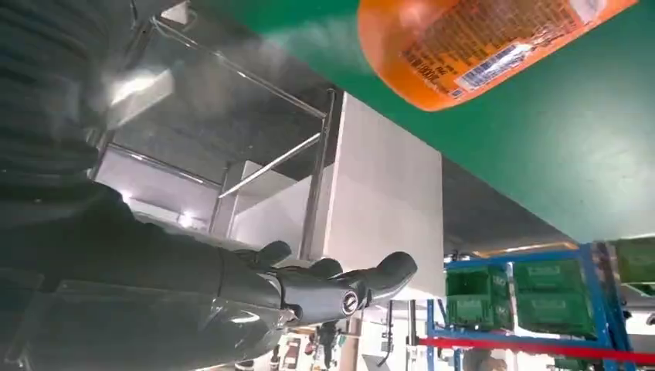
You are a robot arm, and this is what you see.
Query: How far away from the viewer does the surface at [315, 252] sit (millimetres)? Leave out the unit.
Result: 1014
